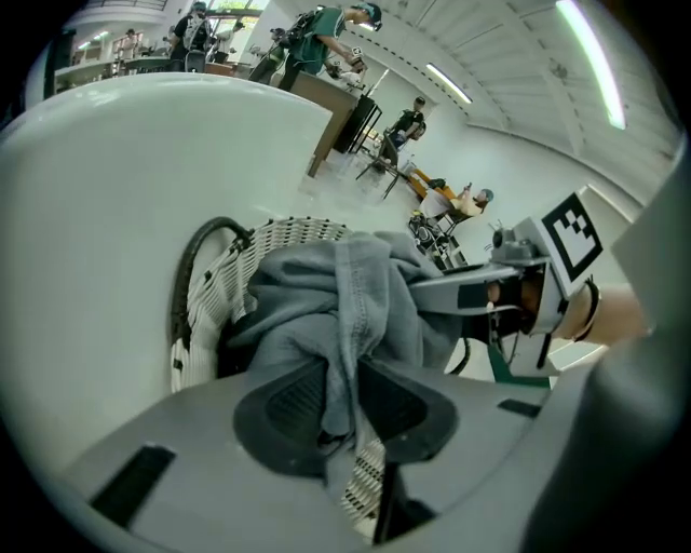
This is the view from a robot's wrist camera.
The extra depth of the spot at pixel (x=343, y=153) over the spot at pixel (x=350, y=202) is 1.14 metres.
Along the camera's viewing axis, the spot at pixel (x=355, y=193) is 1.58 metres out.
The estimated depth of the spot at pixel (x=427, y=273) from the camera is 0.14 metres.
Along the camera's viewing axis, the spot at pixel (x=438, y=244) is 1.55 metres out.
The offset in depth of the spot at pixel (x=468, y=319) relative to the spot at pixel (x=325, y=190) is -1.13 metres.
